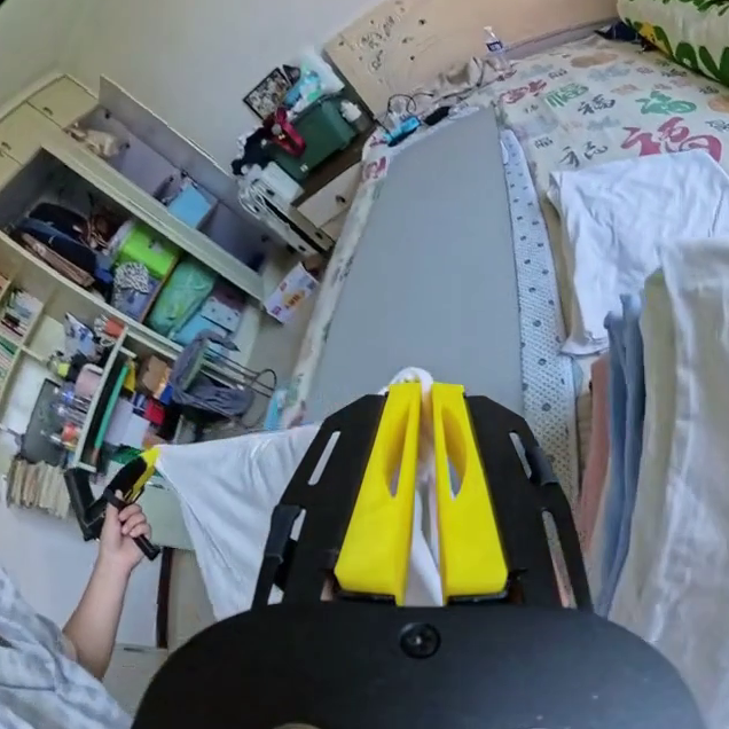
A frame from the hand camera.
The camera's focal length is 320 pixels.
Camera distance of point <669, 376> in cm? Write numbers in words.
thirteen centimetres
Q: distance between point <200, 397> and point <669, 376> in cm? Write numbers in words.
two hundred thirty centimetres
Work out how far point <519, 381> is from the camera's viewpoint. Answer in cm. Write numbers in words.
forty-two centimetres
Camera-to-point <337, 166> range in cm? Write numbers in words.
one hundred eighty-one centimetres
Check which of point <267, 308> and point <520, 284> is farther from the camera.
point <267, 308>
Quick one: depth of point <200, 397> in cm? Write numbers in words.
two hundred four centimetres
